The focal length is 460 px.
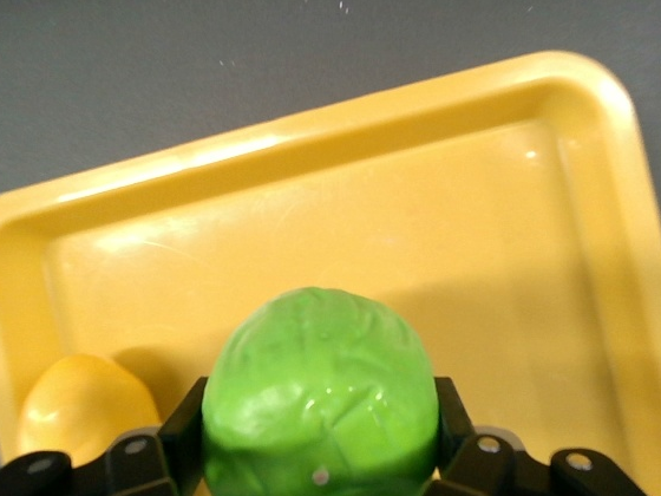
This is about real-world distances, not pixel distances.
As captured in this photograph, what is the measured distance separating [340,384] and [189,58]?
206 mm

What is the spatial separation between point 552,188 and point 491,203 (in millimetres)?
31

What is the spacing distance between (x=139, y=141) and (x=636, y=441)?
0.976ft

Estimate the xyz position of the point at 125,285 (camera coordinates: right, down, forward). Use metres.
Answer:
(-0.111, 0.020, 0.252)

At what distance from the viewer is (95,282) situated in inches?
9.98

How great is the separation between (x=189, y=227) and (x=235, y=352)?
0.134 meters

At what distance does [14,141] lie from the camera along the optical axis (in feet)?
0.849

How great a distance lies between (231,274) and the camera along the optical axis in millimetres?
245

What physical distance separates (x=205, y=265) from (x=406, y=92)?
135 millimetres

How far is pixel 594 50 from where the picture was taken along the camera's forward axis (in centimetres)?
22.1

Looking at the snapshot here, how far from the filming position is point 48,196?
22.4 cm

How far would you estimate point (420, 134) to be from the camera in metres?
0.222

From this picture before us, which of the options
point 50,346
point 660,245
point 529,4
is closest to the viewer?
point 660,245

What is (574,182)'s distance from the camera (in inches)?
8.68

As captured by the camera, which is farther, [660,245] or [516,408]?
[516,408]

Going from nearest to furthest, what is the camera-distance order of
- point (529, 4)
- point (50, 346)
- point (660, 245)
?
point (660, 245) → point (529, 4) → point (50, 346)

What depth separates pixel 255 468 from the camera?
111mm

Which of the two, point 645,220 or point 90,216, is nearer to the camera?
point 645,220

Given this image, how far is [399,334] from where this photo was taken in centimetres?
12.8

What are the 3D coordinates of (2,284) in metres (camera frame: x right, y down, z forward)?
(-0.162, 0.018, 0.229)

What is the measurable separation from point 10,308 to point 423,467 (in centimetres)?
21.6

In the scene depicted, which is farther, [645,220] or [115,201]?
[115,201]

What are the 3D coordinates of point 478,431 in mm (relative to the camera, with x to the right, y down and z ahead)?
(39, 48, 119)
